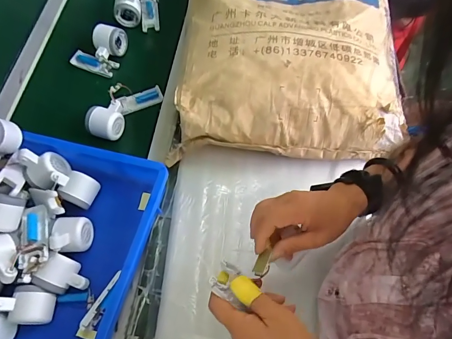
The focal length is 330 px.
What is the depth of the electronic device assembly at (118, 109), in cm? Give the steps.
Edges: (97, 137), (157, 85)
Physical size ≈ 16.4 cm
Size in pixels = √((157 − 97)² + (137 − 85)²) = 79 px
Depth = focal length × physical size / size in pixels = 330 × 16.4 / 79 = 68.5 cm
